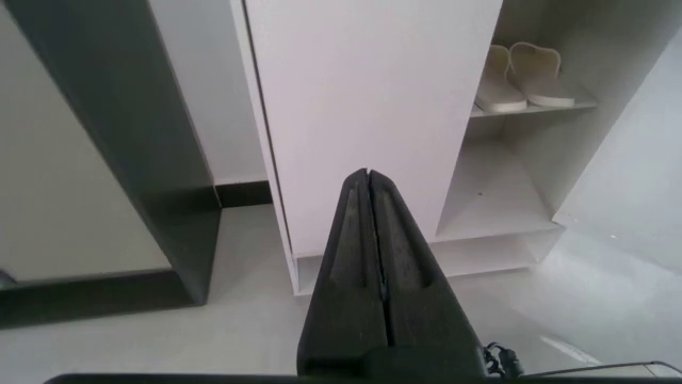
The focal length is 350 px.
Can you tell how far the closed door @ column 362, row 85 is from the camera? Use a full sentence.
The closed door @ column 362, row 85 is at a depth of 38.5 cm.
Let me know the depth of the white slippers @ column 529, row 77. Use a full sentence.
The camera sees the white slippers @ column 529, row 77 at a depth of 54.2 cm.
Relative to the camera, is the shelf @ column 533, row 108 farther off than the floor @ column 234, row 320? True or false?
False.
What is the depth value of the dark cabinet @ column 117, row 129? Use a full sentence.
The camera is separated from the dark cabinet @ column 117, row 129 by 43.0 cm.
Distance from the dark cabinet @ column 117, row 129 to the white slippers @ column 529, row 77? Use a full sentence.
From the white slippers @ column 529, row 77 to the dark cabinet @ column 117, row 129 it is 59.5 cm.
How far into the scene is the point at column 217, row 58, counting from the camera? Use a full sentence.
Relative to the camera, the point at column 217, row 58 sits at a depth of 61.4 cm.
How far back from the lens is the point at column 283, row 315? Use a full sentence.
From the viewpoint of this photo, the point at column 283, row 315 is 67.8 cm away.
